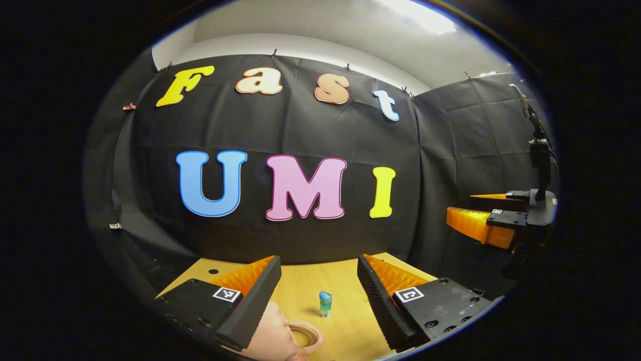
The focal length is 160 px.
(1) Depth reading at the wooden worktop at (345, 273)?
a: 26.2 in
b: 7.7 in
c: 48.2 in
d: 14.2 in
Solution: a: 26.2 in
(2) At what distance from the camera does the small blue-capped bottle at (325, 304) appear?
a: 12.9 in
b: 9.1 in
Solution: a: 12.9 in
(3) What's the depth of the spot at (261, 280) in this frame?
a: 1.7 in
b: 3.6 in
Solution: b: 3.6 in
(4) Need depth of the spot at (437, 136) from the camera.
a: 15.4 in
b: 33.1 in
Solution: b: 33.1 in
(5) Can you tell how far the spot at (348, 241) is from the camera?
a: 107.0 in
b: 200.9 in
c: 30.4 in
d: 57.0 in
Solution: c: 30.4 in
